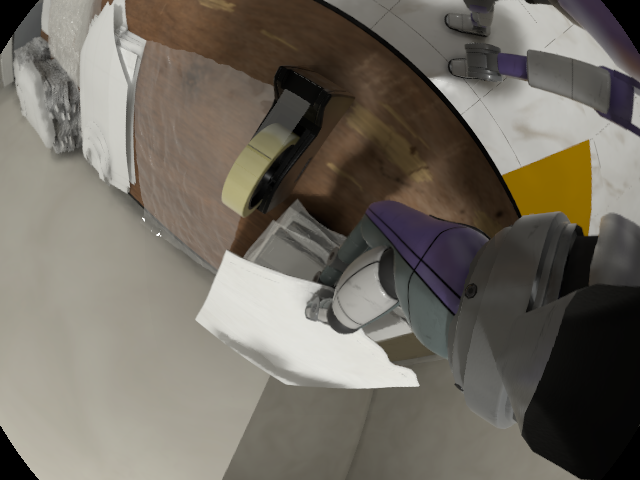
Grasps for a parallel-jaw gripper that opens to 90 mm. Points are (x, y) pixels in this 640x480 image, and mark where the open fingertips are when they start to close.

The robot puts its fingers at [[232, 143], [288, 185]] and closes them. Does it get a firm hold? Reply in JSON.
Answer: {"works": true}

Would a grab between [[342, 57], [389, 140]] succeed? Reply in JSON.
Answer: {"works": false, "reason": "slips"}

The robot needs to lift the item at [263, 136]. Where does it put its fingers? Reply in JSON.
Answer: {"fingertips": [[238, 119], [289, 194]]}

